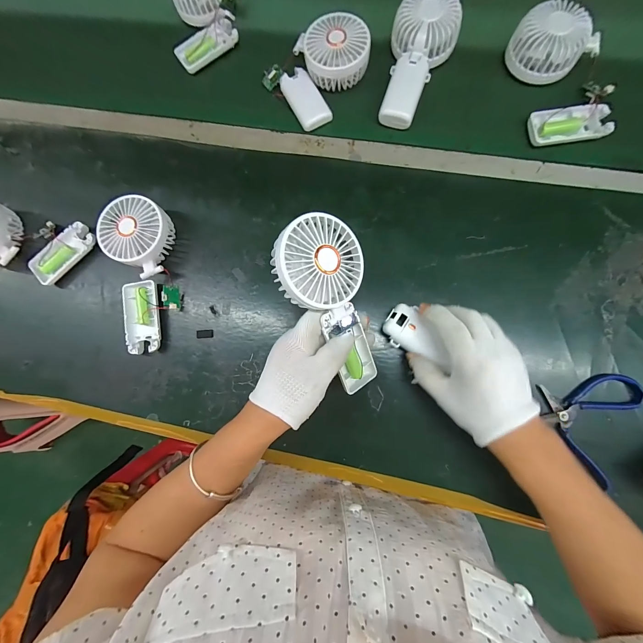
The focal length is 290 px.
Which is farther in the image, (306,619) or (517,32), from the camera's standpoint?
(517,32)

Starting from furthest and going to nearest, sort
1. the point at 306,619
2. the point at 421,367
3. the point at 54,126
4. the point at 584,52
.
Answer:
the point at 54,126 → the point at 584,52 → the point at 421,367 → the point at 306,619

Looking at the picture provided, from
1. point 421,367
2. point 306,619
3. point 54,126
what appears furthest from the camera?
point 54,126

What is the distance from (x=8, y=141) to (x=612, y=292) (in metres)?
0.86

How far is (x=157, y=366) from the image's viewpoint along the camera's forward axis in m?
0.39

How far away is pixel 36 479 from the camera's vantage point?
1.11 m

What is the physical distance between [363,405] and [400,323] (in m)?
0.11

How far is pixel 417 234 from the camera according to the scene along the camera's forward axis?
1.209 ft

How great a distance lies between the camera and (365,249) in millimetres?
373

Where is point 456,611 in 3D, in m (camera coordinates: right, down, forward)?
(0.085, 0.183, 0.181)

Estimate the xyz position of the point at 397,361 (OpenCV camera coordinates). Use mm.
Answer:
(94, 50, 355)

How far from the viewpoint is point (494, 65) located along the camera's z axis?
39.8 centimetres

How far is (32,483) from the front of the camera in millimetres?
1111

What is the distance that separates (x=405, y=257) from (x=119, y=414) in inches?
16.88

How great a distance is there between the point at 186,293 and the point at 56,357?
213 millimetres

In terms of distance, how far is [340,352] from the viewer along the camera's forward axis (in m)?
0.28

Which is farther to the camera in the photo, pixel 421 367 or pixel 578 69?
pixel 578 69

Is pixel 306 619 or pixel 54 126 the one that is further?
pixel 54 126

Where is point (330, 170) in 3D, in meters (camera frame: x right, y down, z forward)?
(0.013, -0.206, 0.393)

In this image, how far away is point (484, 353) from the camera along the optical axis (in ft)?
0.86

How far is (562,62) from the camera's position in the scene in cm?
36.2

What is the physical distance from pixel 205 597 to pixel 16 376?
0.42 metres

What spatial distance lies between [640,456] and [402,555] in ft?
1.05
